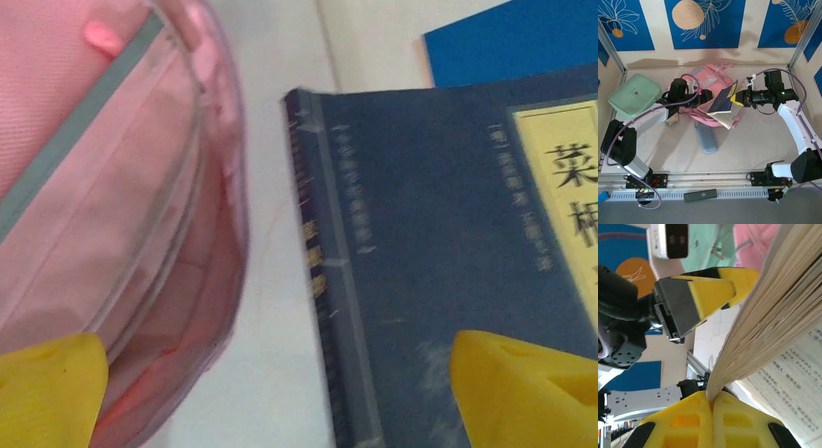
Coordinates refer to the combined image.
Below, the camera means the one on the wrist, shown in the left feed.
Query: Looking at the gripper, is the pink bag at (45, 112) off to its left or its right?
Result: Left
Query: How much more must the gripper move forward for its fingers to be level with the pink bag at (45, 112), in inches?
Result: Around 4.5 inches
